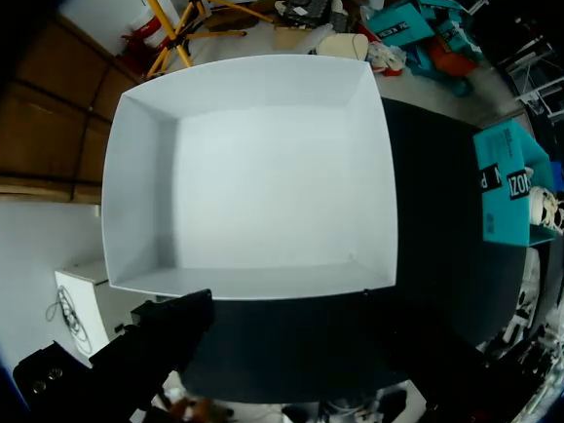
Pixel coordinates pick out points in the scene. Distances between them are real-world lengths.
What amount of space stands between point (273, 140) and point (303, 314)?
313mm

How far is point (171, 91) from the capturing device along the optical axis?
25.2 centimetres

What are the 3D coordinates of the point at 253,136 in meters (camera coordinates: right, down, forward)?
(-0.050, -0.132, 0.347)

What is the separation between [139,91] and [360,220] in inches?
16.15

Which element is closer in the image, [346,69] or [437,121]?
[346,69]

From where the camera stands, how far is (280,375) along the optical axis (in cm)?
33.3

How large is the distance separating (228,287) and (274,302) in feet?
0.428

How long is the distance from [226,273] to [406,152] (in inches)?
15.96

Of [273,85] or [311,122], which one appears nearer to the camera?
[273,85]

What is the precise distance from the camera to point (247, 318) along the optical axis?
0.338 m

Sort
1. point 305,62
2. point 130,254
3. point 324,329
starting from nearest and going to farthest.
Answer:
point 305,62 → point 130,254 → point 324,329

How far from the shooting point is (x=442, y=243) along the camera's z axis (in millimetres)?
341

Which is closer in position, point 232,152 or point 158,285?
point 158,285

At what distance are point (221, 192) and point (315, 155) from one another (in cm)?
17.3

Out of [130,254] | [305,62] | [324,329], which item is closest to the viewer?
[305,62]

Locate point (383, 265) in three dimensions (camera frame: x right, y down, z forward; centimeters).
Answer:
(12.5, 6.5, 22.6)

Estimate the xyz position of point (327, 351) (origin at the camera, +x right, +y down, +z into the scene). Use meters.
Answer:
(0.090, 0.277, 0.334)

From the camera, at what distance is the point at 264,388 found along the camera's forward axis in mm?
331

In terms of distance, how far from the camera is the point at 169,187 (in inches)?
13.58

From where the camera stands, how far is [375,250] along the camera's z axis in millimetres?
252

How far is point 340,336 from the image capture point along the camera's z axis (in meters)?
0.335

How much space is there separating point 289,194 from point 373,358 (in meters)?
0.393

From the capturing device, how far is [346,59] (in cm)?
20.9
